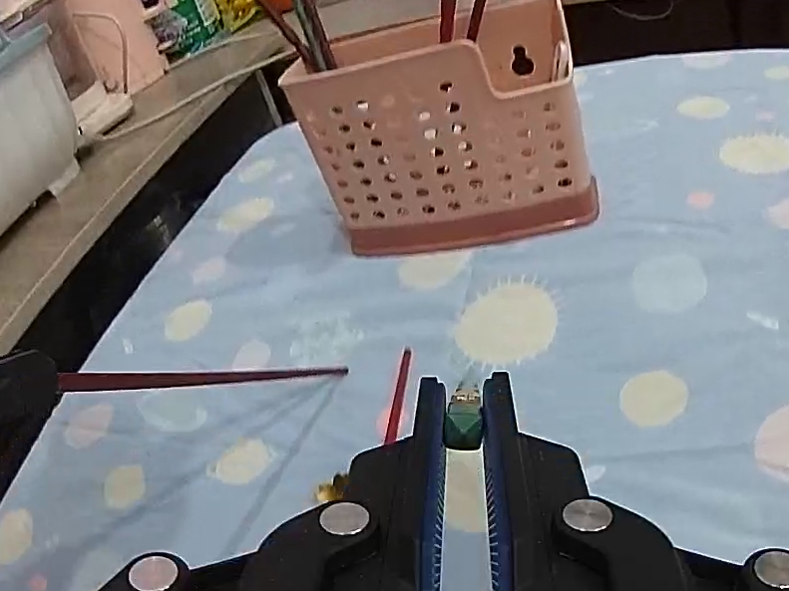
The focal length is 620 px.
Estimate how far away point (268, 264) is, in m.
0.486
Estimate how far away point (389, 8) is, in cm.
91.4
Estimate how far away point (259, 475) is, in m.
0.319
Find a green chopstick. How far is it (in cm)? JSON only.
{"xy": [463, 419], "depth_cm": 11.9}
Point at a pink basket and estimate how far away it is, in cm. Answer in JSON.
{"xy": [443, 145], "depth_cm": 39.3}
